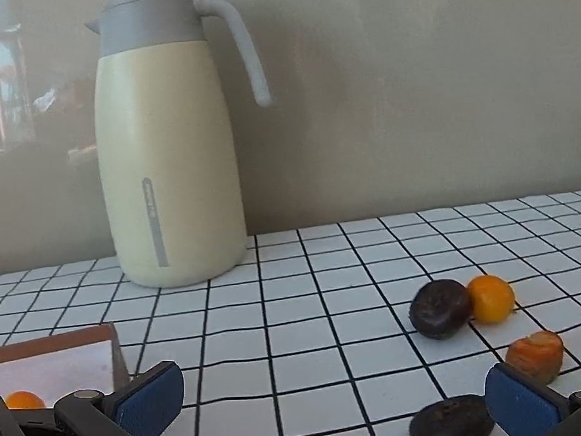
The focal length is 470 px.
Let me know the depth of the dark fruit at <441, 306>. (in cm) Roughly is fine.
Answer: ~30 cm
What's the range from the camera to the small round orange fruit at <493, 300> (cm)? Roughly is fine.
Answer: ~31 cm
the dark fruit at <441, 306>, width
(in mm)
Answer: ~42 mm
